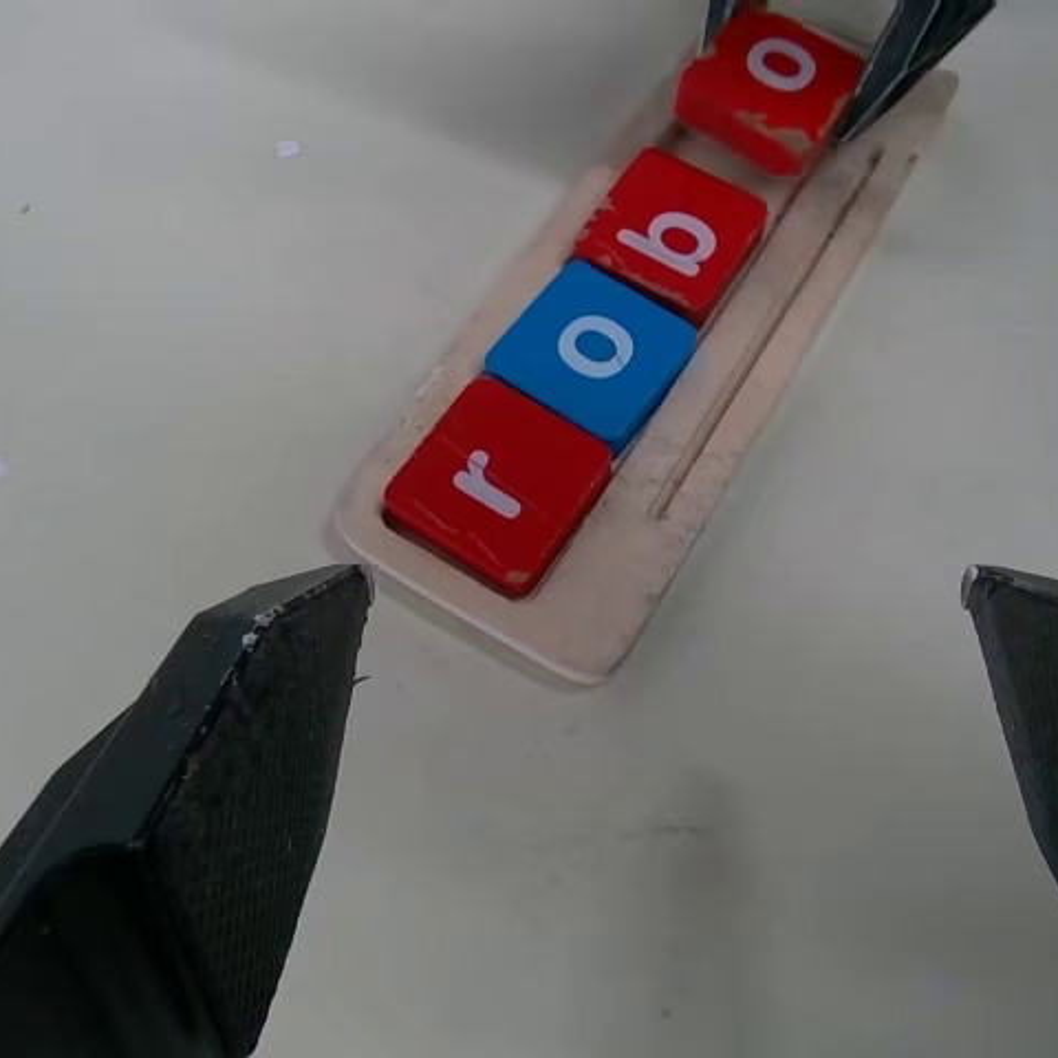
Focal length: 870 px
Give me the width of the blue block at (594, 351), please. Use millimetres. 31 millimetres
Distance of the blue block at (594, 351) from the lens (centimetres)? 16.2 centimetres
